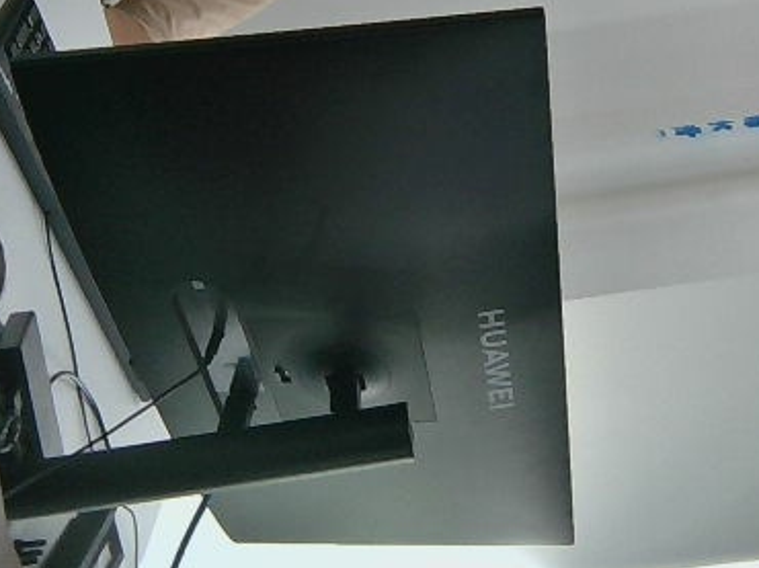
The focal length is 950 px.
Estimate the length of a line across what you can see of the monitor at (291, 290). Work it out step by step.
True size ≈ 31.2 cm
Opposite edges: (107, 302), (557, 275)
Size in pixels = √((557 − 107)² + (302 − 275)²) = 451 px
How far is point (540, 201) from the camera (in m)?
0.58
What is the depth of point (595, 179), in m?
2.16
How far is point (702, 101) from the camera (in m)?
2.46
